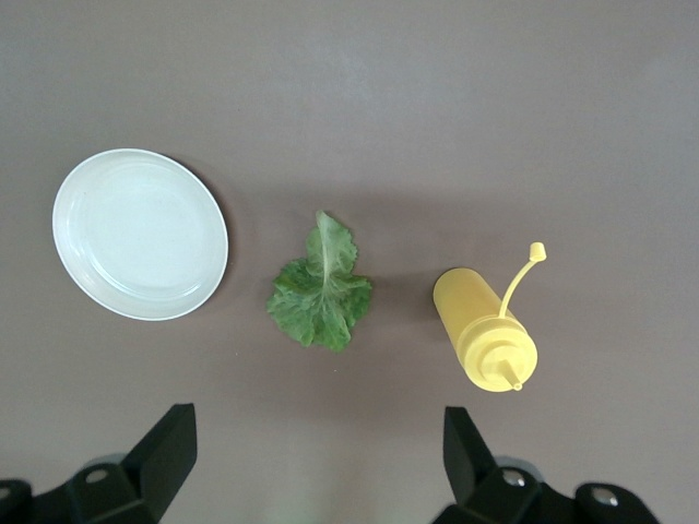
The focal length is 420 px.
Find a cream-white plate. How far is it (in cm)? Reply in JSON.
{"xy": [142, 237], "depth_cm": 49.1}
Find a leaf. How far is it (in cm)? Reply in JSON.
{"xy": [319, 300], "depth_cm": 49.5}
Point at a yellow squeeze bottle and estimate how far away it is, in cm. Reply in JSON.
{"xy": [496, 352], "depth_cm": 34.2}
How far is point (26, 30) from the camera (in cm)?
43.5
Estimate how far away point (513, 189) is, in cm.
47.0
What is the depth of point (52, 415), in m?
0.57
